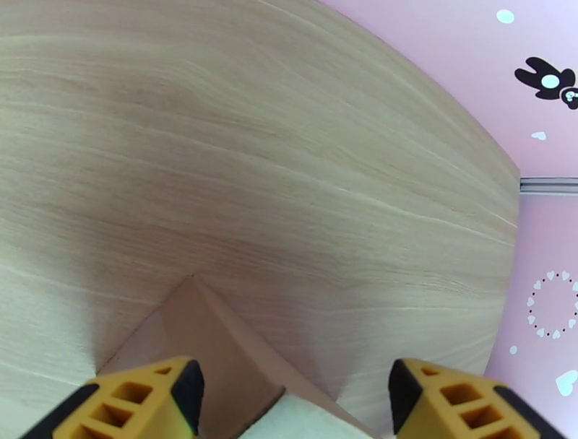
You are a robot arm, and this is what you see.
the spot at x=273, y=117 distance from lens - 25 centimeters
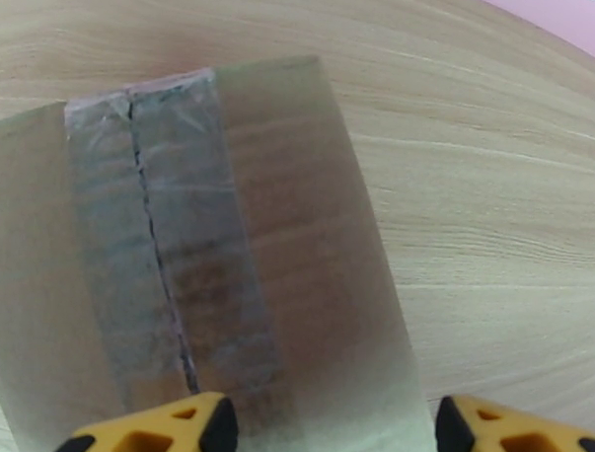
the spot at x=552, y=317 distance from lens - 34 centimeters
